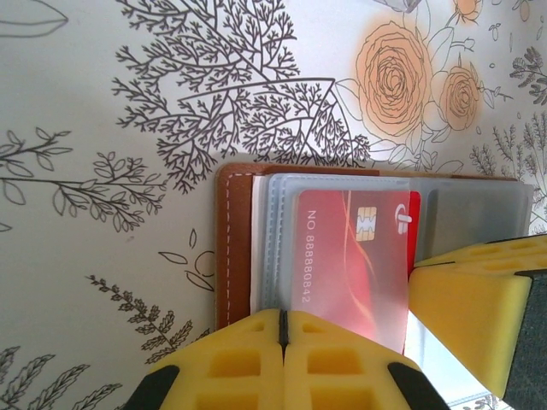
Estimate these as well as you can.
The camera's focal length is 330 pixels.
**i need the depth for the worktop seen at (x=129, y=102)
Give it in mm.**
about 76 mm

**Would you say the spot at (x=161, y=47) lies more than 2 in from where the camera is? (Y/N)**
Y

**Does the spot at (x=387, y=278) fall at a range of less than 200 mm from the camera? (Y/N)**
Y

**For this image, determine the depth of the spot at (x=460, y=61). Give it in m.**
about 0.137 m

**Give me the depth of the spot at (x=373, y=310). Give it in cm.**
about 10.9 cm

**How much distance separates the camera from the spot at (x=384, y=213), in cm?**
about 10.6 cm

